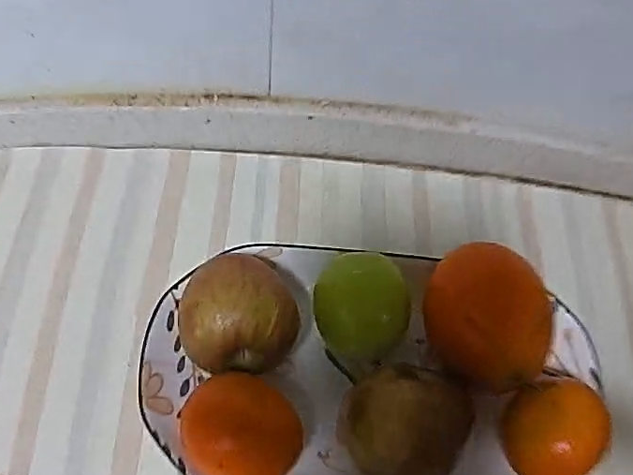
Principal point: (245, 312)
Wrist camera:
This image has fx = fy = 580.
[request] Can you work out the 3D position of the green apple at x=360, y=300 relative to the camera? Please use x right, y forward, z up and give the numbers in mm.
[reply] (56, 297, 12)
